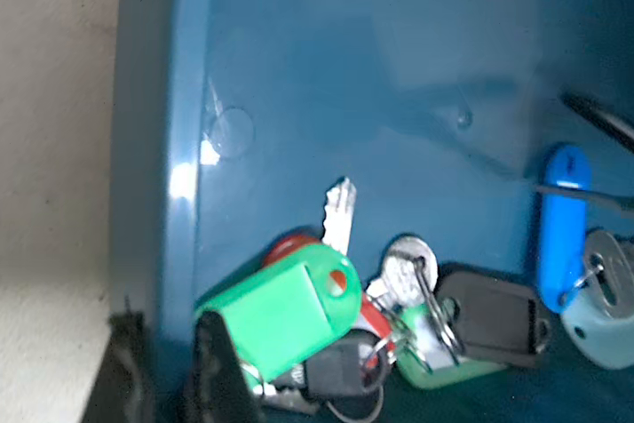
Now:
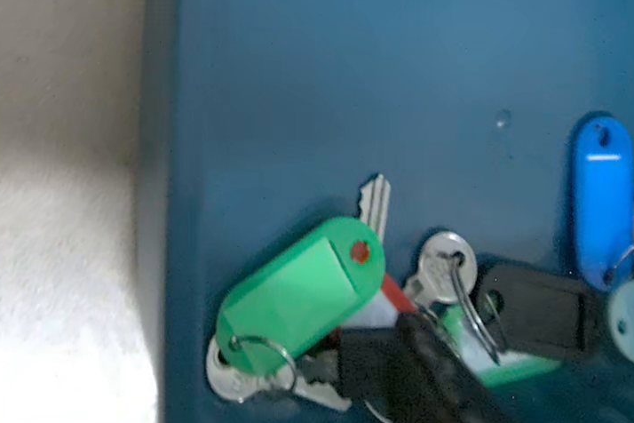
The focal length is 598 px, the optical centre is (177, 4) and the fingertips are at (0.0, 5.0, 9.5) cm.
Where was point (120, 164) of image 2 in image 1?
[43, 200]
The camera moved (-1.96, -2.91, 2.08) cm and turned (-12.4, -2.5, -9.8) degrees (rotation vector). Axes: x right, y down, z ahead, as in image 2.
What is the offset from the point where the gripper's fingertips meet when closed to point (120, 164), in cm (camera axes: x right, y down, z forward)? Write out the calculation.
Match in image 1: (43, 200)
Lens distortion: small
Corrected for the turn = (43, 200) rotated by (12.4, 2.5, 9.8) degrees = (56, 42)
Disparity in y = 42 − 164 = -122 px
Pixels from centre = 42 − 4 = 38 px
Depth = (focal length × move down − pixels from centre × move ahead) / disparity = (598 × (-2.91) − 38 × 2.08) / (-122) = (-1740.18 − 79.04) / (-122) = -1819.22 / (-122) = 14.9 cm
Right of the camera ≈ -1.4 cm
Down from the camera ≈ 3.7 cm
From the fingertips = (right, down, depth) − fingertips = (-1.4, 3.7, 14.9) − (0.0, 5.0, 9.5) = (-1.4, -1.3, 5.4) cm
Between the fingers? no
